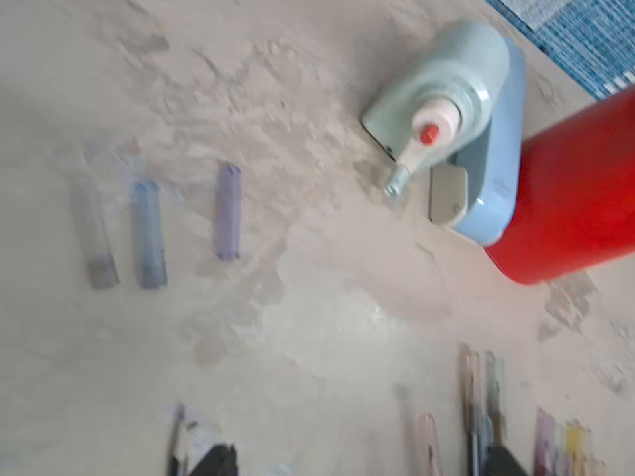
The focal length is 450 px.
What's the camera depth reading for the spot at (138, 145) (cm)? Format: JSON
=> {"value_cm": 23.2}
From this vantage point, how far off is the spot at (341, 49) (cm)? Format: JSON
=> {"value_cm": 32.8}
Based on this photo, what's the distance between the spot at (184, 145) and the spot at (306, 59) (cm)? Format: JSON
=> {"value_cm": 11.3}
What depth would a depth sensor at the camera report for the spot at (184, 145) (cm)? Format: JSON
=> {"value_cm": 24.4}
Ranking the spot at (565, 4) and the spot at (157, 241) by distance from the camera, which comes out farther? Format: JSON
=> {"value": "spot at (565, 4)"}
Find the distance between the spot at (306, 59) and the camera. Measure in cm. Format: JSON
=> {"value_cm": 30.7}
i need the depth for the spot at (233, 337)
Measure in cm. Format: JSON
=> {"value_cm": 22.5}
